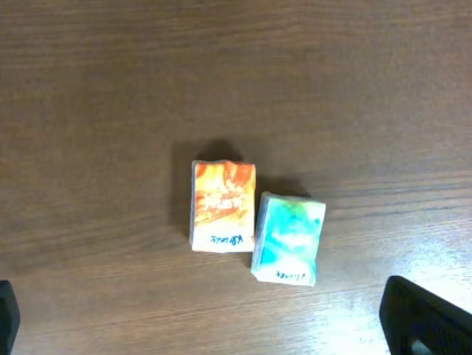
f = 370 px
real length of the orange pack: 3.0 in
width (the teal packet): 2.1 in
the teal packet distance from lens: 12.3 in
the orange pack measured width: 2.0 in
